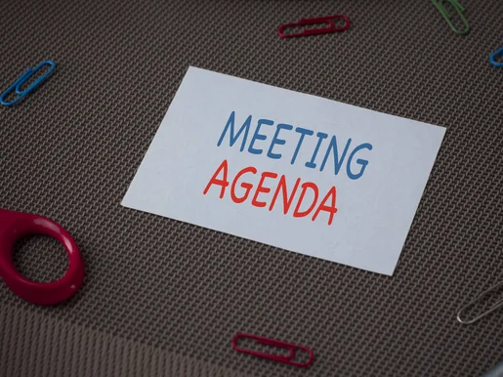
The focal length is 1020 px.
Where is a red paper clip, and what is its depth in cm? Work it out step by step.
Position in the image: (272, 356)
Edge pixels: (232, 340), (313, 358)
Size in the image = √((313 - 232)² + (358 - 340)²) = 83 px
Real size ≈ 2.9 cm
Distance = focal length · real size / size in the image = 1020 · 2.9 / 83 = 35.6 cm
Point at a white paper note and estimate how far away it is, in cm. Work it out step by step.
Position in the image: (286, 170)
Edge pixels: (151, 146), (421, 193)
Size in the image = √((421 - 151)² + (193 - 146)²) = 274 px
Real size ≈ 10.3 cm
Distance = focal length · real size / size in the image = 1020 · 10.3 / 274 = 38.3 cm
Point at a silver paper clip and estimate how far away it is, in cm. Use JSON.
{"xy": [492, 293], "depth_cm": 37.0}
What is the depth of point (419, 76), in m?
0.40
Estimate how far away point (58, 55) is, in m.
0.41
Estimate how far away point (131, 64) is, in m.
0.40
